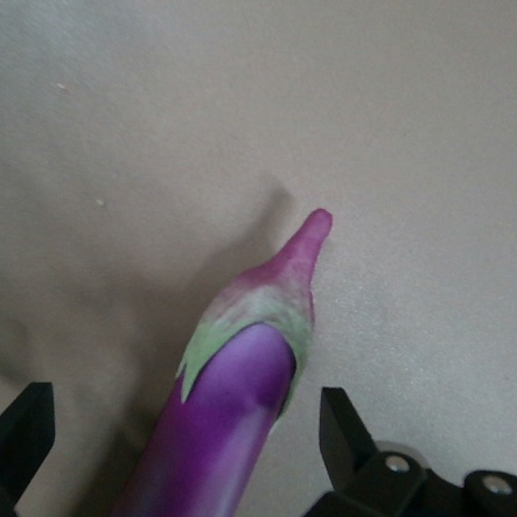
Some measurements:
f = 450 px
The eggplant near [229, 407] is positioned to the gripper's right.
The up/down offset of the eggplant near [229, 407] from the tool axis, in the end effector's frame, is 18 mm up.
